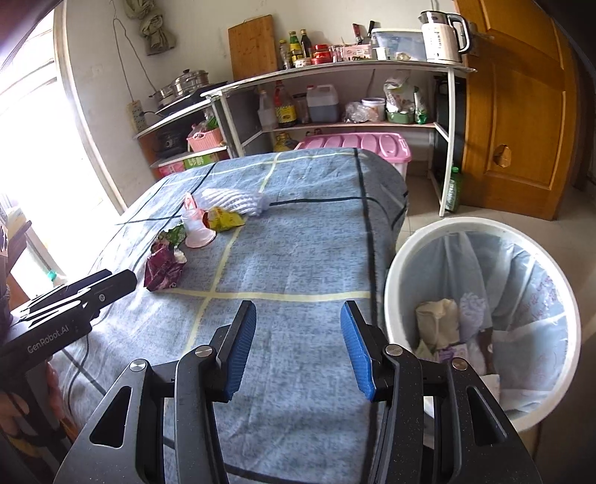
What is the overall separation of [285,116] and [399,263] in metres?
1.213

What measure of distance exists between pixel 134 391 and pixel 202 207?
1.042ft

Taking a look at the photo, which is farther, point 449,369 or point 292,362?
point 292,362

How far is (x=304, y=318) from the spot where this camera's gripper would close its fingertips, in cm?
5.9

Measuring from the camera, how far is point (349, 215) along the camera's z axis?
0.873 ft

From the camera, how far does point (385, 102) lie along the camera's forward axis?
95.0 cm

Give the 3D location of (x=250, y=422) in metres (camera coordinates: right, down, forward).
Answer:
(-0.032, 0.120, 0.125)

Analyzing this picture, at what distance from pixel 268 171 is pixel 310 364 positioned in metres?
0.356

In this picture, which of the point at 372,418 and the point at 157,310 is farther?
the point at 157,310

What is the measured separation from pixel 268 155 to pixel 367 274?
0.382m

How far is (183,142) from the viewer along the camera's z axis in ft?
3.884

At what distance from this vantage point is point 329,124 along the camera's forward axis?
1092 mm

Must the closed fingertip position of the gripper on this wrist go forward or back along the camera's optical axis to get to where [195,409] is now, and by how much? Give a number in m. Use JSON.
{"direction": "back", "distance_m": 0.082}

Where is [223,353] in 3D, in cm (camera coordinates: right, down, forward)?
(-2.7, 3.9, 7.7)

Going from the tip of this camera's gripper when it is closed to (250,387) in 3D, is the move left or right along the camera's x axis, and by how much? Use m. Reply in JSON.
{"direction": "left", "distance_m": 0.035}

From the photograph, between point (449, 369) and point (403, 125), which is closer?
point (449, 369)

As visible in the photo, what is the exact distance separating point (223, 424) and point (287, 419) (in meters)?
0.048

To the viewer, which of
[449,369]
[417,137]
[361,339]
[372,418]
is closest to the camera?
[449,369]

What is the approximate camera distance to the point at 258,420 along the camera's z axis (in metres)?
0.126

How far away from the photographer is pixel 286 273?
0.731 ft

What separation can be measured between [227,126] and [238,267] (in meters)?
1.002

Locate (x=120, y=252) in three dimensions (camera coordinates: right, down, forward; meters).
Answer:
(-0.322, 0.004, 0.330)

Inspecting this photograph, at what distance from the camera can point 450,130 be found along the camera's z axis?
67.6 centimetres

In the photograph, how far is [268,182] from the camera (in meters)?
0.380

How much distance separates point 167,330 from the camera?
197 mm

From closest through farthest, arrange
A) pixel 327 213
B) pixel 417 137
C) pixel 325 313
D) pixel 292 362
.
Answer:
pixel 292 362 → pixel 325 313 → pixel 327 213 → pixel 417 137

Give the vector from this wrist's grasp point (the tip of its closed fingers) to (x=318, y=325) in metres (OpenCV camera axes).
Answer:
(0.016, 0.023, 0.046)
